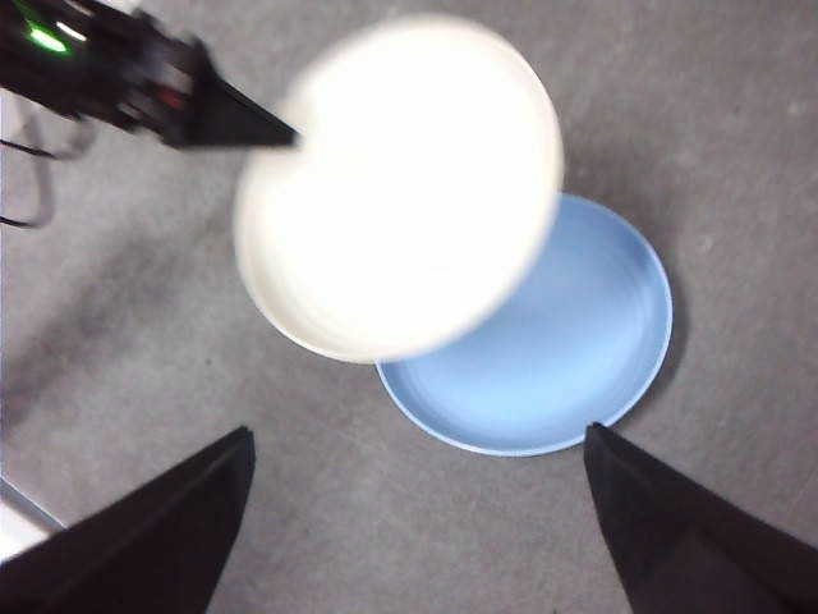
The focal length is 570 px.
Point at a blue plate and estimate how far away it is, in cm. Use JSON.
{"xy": [563, 352], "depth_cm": 38.7}
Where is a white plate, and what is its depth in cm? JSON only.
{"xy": [398, 186], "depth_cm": 34.0}
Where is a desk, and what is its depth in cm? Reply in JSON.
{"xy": [716, 154], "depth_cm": 43.7}
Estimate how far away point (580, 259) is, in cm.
41.7
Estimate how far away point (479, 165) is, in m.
0.32
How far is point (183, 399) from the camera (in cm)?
45.6
